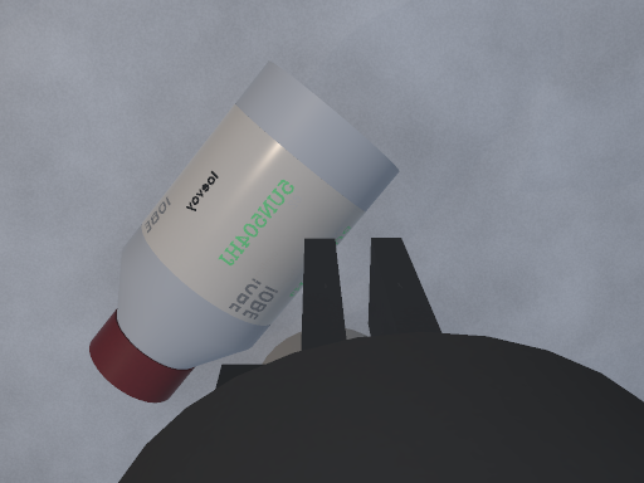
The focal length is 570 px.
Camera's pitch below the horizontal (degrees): 80
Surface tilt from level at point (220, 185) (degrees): 29
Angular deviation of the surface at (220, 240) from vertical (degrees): 84
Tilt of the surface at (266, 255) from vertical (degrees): 69
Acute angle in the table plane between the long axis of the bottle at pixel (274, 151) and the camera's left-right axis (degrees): 51
